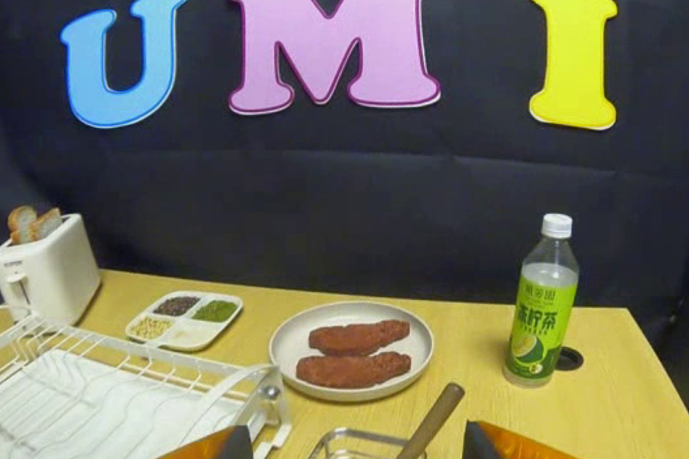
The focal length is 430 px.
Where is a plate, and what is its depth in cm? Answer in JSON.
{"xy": [291, 347], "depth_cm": 51.4}
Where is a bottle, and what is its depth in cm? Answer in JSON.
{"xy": [542, 303], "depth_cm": 38.2}
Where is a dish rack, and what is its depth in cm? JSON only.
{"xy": [89, 400], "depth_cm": 40.6}
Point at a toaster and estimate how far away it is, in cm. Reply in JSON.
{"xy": [45, 274], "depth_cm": 51.1}
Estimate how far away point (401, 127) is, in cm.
63.3
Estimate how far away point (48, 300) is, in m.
0.522
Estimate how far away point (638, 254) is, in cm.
66.7
